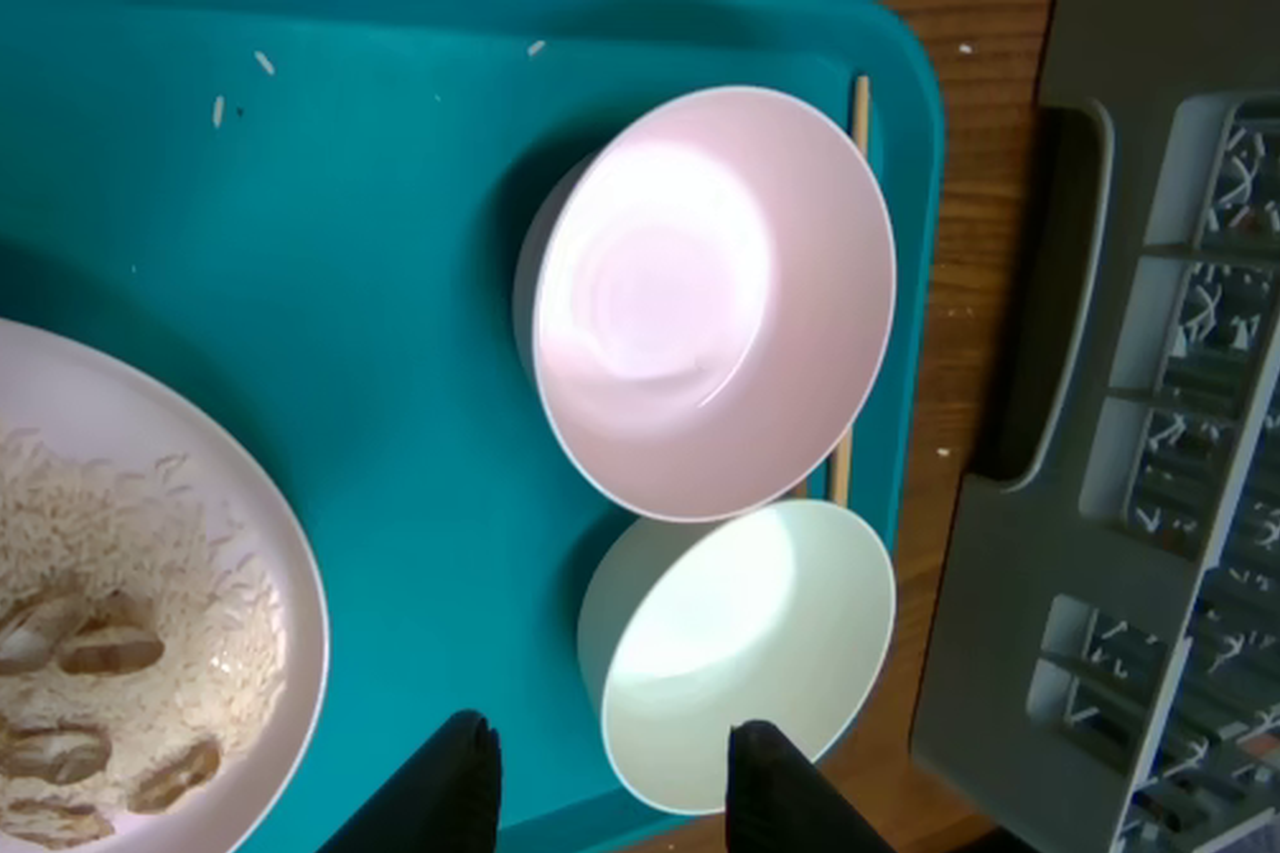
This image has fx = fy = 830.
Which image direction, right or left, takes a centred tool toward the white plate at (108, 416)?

Left.

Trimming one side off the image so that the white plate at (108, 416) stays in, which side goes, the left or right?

Right.

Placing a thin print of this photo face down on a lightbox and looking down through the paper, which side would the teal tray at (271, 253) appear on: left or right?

Right.

